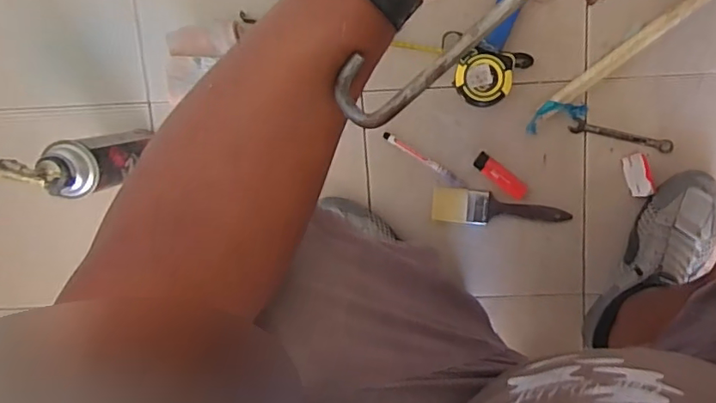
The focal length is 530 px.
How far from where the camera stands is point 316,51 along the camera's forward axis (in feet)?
0.90

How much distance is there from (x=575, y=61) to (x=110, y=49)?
0.65 m

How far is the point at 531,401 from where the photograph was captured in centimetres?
31.3

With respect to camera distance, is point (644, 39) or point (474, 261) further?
point (474, 261)

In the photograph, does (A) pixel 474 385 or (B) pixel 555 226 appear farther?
(B) pixel 555 226

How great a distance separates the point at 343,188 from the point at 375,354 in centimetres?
41.3

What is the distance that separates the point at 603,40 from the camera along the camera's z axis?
0.66 meters

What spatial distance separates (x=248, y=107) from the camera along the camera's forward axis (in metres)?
0.27

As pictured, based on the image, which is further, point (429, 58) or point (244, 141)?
point (429, 58)

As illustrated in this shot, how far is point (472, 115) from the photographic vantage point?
703 mm

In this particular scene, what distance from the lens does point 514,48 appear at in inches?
26.52

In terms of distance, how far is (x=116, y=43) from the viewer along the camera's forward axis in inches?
30.70

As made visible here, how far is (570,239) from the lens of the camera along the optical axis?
2.367 feet

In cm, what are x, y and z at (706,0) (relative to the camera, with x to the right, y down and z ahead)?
(43.3, -25.0, 61.1)

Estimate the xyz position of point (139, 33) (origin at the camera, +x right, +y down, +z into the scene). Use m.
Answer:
(-0.294, -0.230, 0.756)

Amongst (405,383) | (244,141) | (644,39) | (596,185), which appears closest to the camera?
(244,141)

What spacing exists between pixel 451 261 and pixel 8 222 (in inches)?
30.05

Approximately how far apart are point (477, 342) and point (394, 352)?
9.1 cm

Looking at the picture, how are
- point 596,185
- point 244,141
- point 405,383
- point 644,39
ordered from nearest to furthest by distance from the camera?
point 244,141 < point 405,383 < point 644,39 < point 596,185

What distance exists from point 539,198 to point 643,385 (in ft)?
1.47

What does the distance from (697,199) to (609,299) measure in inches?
6.88

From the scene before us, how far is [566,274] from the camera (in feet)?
2.41

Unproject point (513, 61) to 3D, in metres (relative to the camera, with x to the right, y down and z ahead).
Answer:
(0.200, -0.179, 0.654)
